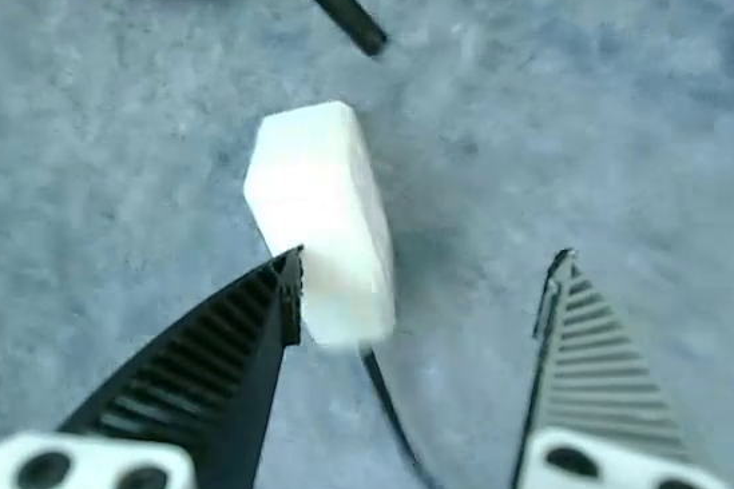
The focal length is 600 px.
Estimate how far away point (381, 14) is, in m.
0.145
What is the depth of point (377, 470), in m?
0.197
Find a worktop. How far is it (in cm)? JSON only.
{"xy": [63, 199], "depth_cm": 17.4}
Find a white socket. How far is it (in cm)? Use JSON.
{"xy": [317, 219], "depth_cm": 13.7}
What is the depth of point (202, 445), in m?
0.083
